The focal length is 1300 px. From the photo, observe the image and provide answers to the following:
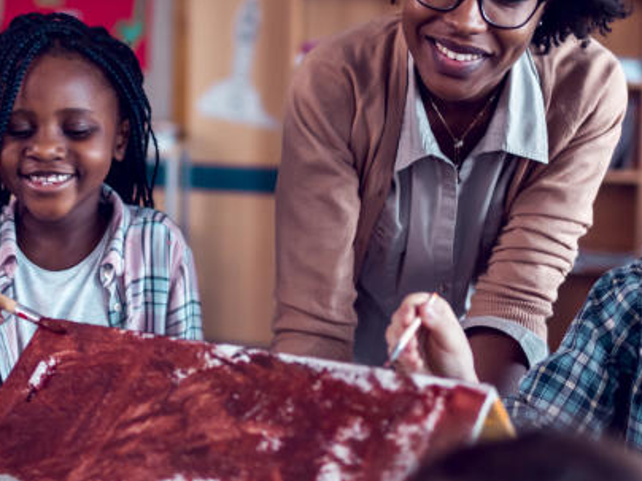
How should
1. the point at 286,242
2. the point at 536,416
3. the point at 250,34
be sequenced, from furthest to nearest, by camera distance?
the point at 250,34 → the point at 286,242 → the point at 536,416

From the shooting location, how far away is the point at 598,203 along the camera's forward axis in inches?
225

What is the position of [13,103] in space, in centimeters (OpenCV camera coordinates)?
(-41, -18, 172)

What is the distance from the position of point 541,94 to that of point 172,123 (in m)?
4.28

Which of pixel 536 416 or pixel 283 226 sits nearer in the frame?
pixel 536 416

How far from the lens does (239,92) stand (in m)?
5.94

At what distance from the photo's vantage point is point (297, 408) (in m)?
1.17

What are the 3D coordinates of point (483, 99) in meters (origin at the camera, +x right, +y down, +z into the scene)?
(0.23, -0.20, 1.88)

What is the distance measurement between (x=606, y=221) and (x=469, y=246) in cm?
394

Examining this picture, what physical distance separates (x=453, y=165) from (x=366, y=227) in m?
0.16

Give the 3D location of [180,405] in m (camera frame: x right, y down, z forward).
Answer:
(-0.13, 0.16, 1.22)

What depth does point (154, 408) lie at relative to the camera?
1.23 meters

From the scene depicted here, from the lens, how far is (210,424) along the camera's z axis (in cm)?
119

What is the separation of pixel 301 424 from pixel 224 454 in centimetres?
7

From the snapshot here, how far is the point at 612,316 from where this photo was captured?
1.58 metres

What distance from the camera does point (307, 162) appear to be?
1.87 meters

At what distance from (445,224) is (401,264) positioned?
95 mm

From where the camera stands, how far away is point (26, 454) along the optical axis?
1.24 m

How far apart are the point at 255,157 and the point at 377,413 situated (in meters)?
4.88

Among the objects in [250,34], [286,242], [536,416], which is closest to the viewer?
[536,416]

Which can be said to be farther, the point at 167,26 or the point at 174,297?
the point at 167,26

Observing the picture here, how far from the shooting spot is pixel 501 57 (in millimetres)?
1729

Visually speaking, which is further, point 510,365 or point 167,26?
point 167,26
